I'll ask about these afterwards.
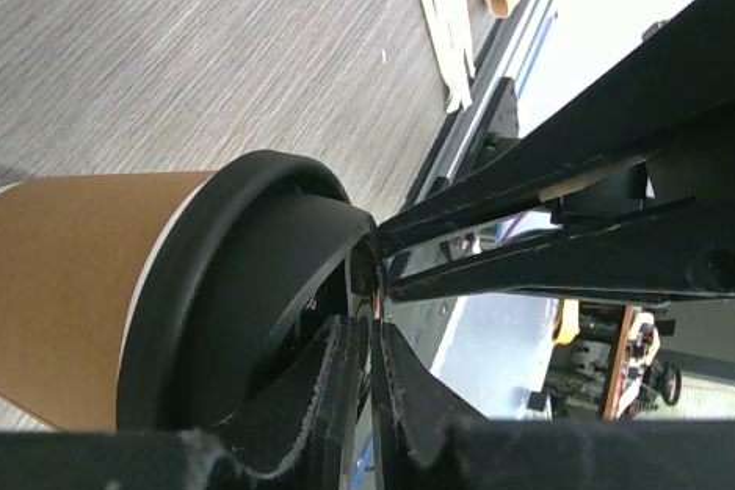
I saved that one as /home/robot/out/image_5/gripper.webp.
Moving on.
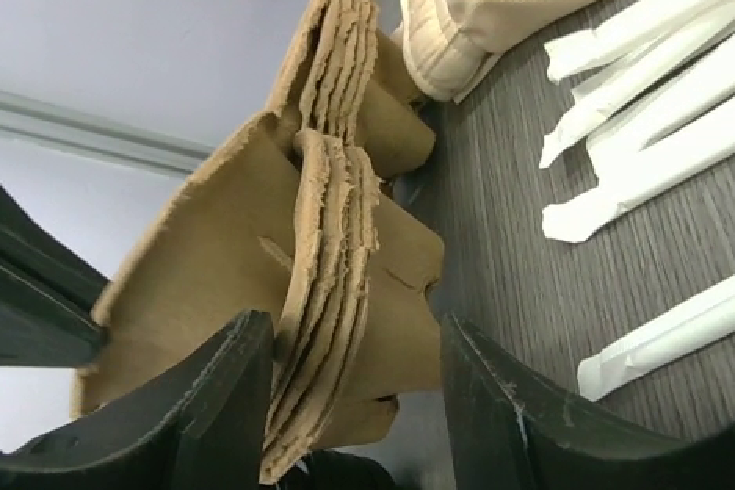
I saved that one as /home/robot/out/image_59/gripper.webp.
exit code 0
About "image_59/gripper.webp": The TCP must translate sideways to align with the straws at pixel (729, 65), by 0.084 metres to the right.
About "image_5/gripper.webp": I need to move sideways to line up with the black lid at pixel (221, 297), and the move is 0.024 metres to the left.
